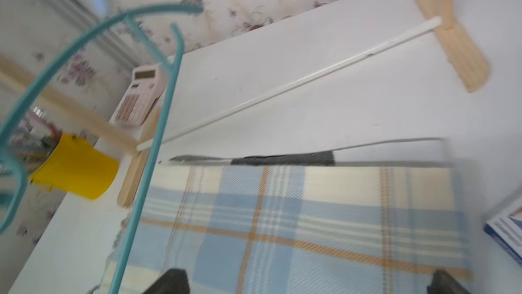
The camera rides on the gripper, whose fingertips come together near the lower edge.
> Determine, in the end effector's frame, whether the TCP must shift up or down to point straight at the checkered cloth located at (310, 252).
down
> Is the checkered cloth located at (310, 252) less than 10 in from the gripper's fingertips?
yes
